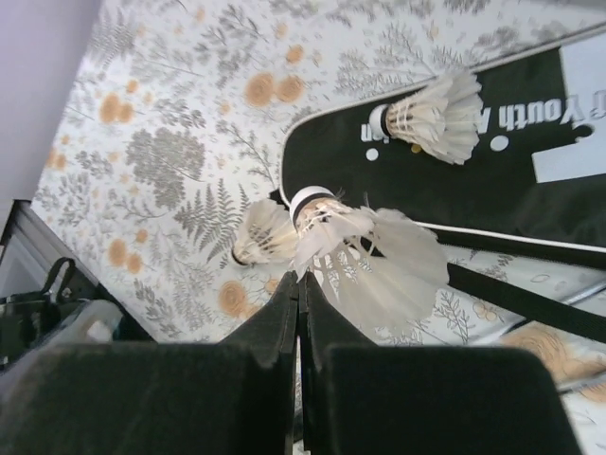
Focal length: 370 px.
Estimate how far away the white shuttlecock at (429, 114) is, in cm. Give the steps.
Real size: about 5.6 cm
Endpoints: (418, 144), (444, 75)
Size in pixels = sqrt((444 - 418)^2 + (144 - 75)^2) = 74 px
Distance from the camera = focal length * real size / size in pixels = 370 * 5.6 / 74 = 28.0 cm
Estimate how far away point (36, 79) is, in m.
0.595
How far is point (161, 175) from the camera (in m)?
0.491
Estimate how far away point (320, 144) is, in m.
0.355
